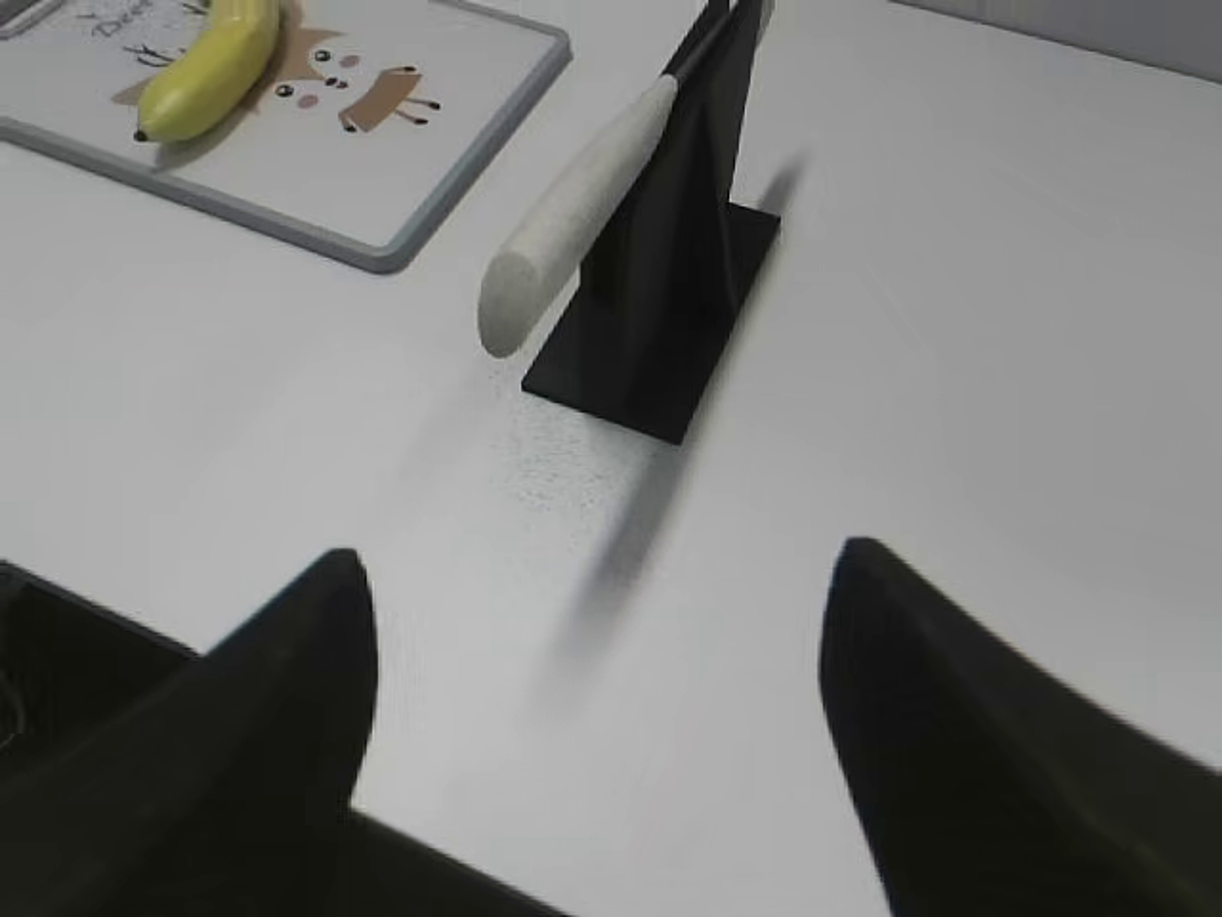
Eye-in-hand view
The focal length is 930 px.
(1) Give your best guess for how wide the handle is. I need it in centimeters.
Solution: 2.1 cm
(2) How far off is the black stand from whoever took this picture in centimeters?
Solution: 41.2 cm
